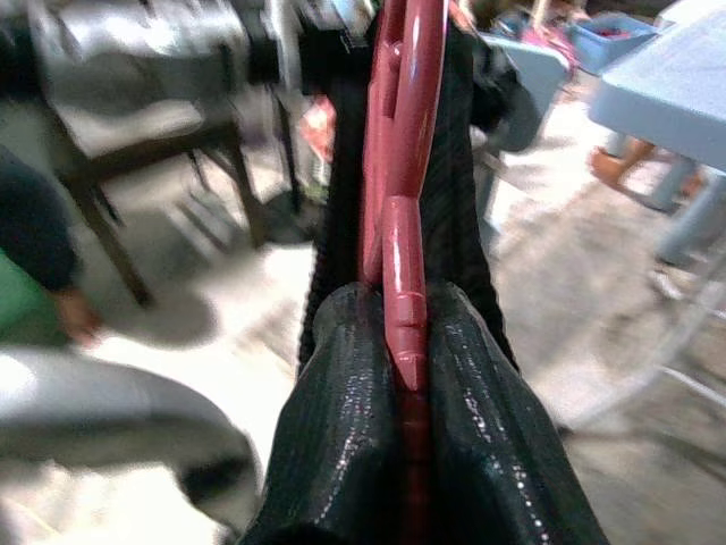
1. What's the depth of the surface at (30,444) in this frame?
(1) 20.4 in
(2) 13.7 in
(2)
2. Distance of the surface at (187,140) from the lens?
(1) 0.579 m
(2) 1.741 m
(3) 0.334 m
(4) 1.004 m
(4)
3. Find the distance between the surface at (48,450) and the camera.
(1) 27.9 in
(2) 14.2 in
(2)
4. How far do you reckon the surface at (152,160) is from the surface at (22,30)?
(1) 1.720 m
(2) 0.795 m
(2)
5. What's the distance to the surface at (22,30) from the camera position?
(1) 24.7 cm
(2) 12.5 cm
(1)
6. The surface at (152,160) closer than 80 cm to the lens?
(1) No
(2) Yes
(1)
